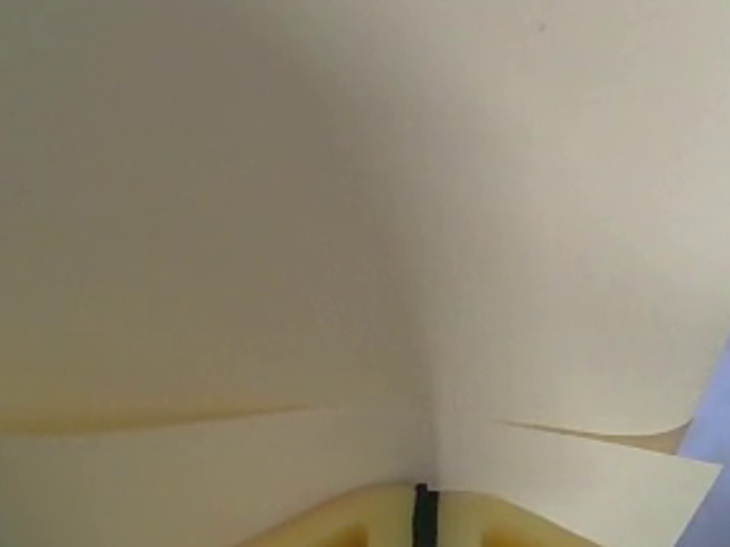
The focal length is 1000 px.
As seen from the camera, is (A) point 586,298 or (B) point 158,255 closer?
(B) point 158,255

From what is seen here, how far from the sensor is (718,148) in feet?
0.360

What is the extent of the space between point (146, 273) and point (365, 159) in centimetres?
1.9

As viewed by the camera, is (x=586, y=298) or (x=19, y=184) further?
(x=586, y=298)

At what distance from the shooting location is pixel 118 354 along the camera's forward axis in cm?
7.7

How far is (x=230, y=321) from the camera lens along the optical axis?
80mm

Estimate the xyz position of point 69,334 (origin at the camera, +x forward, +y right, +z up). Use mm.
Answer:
(74, -21, -4)

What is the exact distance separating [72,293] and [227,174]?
0.045 ft

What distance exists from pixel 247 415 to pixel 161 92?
31mm

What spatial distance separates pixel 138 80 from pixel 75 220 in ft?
0.035

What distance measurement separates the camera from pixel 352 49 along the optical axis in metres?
0.075

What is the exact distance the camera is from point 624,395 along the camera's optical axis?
0.371 feet

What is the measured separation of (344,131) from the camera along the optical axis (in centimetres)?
7.8

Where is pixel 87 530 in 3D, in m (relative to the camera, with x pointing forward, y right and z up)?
(0.084, -0.022, -0.021)

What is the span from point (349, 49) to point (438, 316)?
0.028 m

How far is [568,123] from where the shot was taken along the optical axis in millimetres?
94

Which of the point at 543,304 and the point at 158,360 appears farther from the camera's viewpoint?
the point at 543,304

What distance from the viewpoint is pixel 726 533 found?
0.143m

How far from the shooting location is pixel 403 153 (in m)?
0.083

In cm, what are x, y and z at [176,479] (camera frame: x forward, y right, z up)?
(8.6, -1.5, -1.7)
